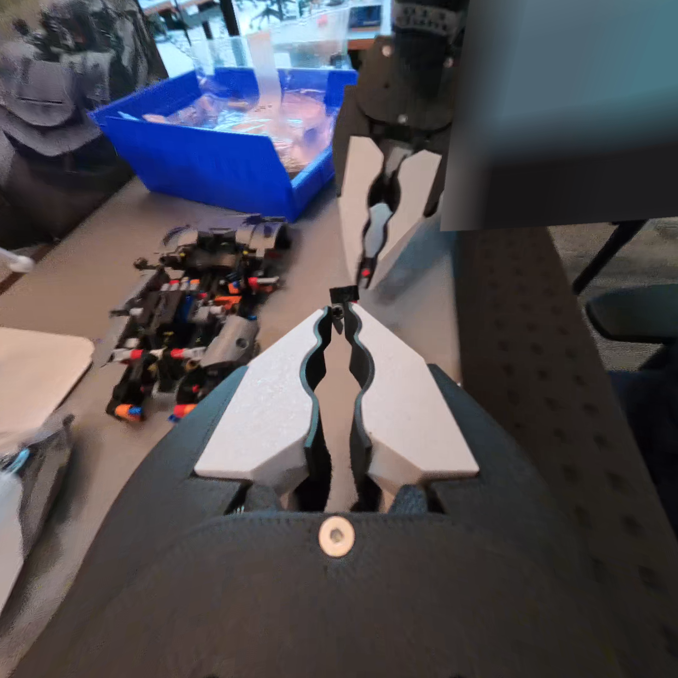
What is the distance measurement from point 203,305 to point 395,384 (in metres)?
0.195

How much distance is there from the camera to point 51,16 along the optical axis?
347 mm

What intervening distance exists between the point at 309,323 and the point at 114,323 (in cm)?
19.9

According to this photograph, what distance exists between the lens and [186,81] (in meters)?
0.444

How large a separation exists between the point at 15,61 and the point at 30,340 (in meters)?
0.324

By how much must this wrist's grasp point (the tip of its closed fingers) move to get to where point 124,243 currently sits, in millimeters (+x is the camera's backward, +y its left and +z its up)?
(-218, 279, 109)

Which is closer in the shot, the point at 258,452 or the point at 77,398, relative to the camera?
the point at 258,452

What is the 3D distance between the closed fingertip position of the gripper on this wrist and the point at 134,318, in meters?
0.185

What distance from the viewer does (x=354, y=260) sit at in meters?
0.214

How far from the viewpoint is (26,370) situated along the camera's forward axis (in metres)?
0.259

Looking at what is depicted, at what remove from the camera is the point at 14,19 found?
0.316 metres

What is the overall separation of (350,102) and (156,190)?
374mm

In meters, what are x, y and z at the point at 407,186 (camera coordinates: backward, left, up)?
(-0.202, -0.049, 0.108)

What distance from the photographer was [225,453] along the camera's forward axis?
6.7cm

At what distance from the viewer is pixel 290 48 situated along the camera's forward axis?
384 mm

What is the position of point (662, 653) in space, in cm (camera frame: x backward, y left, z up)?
(-12.4, -14.1, -13.7)

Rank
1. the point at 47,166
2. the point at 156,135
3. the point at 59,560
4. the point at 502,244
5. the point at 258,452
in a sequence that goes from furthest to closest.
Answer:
1. the point at 47,166
2. the point at 156,135
3. the point at 502,244
4. the point at 59,560
5. the point at 258,452

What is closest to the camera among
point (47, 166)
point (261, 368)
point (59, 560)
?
point (261, 368)

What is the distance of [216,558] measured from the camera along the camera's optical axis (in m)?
0.047

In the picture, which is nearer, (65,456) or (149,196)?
(65,456)

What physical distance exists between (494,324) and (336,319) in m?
0.151

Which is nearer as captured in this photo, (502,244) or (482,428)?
(482,428)

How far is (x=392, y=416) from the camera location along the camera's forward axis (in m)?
0.076

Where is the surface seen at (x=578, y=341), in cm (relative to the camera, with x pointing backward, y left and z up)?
(-21.5, -18.1, -0.2)

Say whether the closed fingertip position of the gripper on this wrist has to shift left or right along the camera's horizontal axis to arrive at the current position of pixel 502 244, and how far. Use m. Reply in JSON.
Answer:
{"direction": "right", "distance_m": 0.162}

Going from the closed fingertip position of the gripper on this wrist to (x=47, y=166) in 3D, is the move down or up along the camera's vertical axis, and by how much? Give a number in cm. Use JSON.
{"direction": "up", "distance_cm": 20.4}

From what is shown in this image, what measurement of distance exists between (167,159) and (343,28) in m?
0.275
